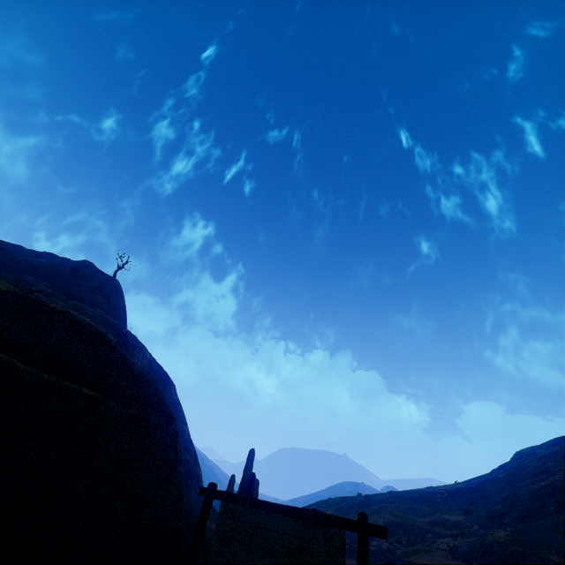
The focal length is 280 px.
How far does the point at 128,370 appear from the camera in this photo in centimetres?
1226

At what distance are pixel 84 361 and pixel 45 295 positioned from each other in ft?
36.2

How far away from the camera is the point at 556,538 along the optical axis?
16.2 metres

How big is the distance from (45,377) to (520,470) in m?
43.4

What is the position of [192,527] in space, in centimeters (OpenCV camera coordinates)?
(-362, 980, 1130)

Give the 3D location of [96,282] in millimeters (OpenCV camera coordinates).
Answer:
(-20783, -49, 31594)

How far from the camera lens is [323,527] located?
14.7 feet

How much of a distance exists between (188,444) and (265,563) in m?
28.1

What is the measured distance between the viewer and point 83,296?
2775 centimetres

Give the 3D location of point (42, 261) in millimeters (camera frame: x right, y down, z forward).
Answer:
(-24697, -2138, 29109)

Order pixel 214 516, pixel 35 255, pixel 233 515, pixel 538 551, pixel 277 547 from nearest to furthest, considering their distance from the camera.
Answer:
1. pixel 277 547
2. pixel 233 515
3. pixel 538 551
4. pixel 214 516
5. pixel 35 255

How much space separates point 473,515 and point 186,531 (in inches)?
1075

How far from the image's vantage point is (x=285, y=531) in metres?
4.64

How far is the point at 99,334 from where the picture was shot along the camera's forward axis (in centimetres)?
1239

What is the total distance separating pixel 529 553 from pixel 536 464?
1855cm

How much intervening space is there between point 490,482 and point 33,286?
47231 millimetres

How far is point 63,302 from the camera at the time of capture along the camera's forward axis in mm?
18641

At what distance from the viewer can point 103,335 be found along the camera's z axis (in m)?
12.7

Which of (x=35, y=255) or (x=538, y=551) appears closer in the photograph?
(x=538, y=551)

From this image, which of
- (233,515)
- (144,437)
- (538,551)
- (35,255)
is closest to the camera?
(233,515)

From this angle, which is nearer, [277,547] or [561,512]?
[277,547]

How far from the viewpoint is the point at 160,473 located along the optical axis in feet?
31.5

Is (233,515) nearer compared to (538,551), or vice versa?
(233,515)
